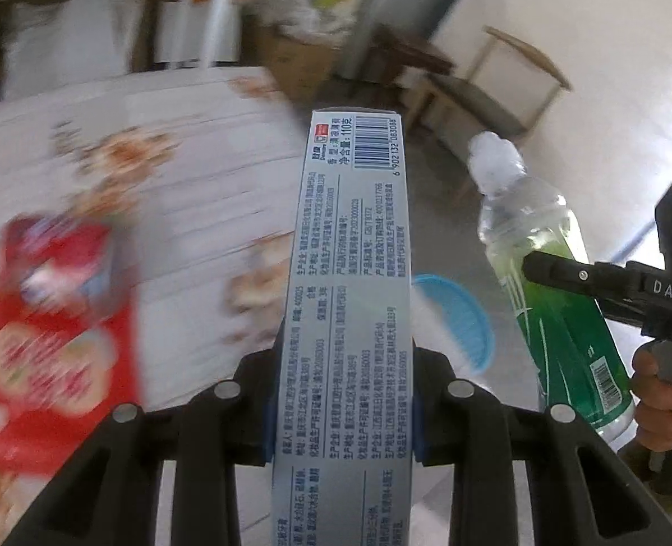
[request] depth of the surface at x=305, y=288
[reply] about 3.5 in
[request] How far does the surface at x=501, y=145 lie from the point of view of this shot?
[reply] about 8.4 in
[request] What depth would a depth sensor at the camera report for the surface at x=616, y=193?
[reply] about 40.4 in
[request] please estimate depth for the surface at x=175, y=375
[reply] about 8.2 in
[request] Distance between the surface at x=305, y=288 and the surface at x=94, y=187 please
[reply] about 11.5 in
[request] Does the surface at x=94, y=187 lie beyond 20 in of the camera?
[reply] nope
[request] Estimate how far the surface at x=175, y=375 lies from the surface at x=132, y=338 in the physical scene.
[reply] about 1.6 in
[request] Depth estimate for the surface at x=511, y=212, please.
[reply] about 8.4 in
